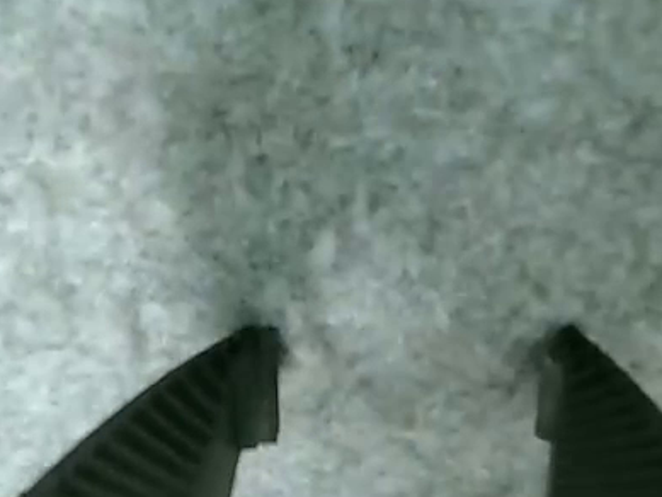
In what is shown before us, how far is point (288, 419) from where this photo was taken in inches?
5.97

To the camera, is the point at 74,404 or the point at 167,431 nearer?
the point at 167,431

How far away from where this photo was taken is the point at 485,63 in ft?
0.38

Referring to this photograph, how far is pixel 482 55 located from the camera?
116mm

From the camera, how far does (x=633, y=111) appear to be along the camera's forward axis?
0.397ft

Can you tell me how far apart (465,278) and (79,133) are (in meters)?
0.07

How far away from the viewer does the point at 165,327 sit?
0.453 ft

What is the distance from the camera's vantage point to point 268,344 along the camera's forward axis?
135 mm

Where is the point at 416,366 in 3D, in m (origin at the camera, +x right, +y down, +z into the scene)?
(0.016, 0.022, 0.147)

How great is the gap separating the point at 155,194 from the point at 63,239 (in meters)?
0.02

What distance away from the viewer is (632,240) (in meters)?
0.13

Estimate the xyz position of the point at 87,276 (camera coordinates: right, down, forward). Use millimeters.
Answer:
(-41, 5, 131)

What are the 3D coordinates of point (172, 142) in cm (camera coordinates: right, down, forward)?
(-2.5, -1.7, 12.0)

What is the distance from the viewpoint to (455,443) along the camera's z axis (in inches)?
6.20

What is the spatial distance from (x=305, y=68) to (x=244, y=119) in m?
0.01

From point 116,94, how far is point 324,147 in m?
0.03

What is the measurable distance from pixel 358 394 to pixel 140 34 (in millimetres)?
77

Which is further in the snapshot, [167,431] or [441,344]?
[441,344]

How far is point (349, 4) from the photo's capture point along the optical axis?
0.11 meters
